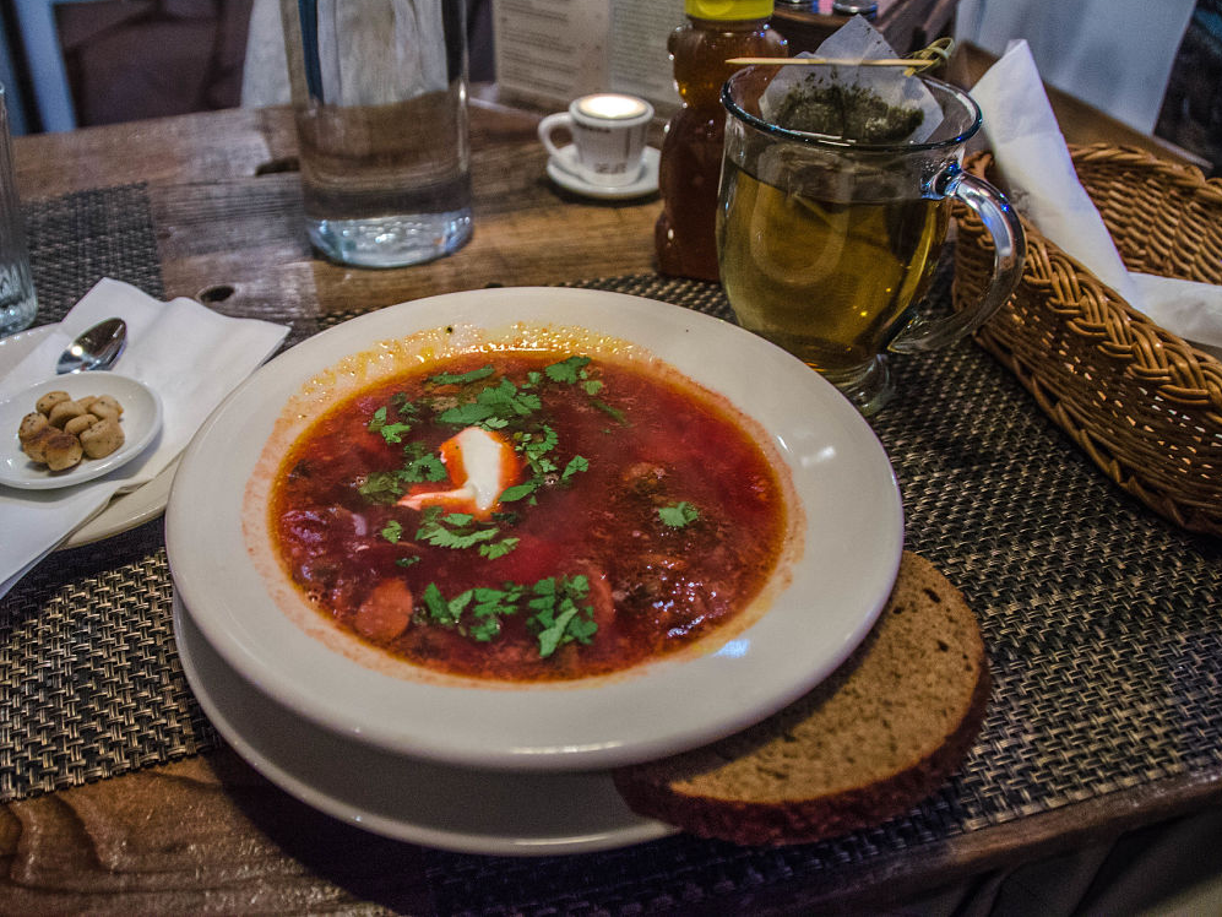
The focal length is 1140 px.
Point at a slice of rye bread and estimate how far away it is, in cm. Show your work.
Pixel: (841, 734)
Edges: (684, 829), (982, 644)
Span in pixels = sqrt((982 - 684)^2 + (829 - 644)^2) = 351 px
Real span: about 9.8 cm
Distance = focal length * real span / span in pixels = 1140 * 9.8 / 351 = 31.8 cm
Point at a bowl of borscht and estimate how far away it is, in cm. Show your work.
Pixel: (536, 530)
Edges: (172, 530), (901, 524)
Span in pixels = sqrt((901 - 172)^2 + (530 - 524)^2) = 729 px
Real span: about 24.2 cm
Distance = focal length * real span / span in pixels = 1140 * 24.2 / 729 = 37.8 cm
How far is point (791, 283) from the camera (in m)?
0.481
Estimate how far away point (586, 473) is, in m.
0.411
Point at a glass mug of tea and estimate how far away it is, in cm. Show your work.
Pixel: (850, 235)
Edges: (726, 153), (978, 324)
Span in pixels = sqrt((978 - 726)^2 + (324 - 153)^2) = 305 px
Real span: about 12.5 cm
Distance = focal length * real span / span in pixels = 1140 * 12.5 / 305 = 46.7 cm
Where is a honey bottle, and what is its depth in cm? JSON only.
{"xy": [701, 113], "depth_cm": 56.4}
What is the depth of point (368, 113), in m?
0.610
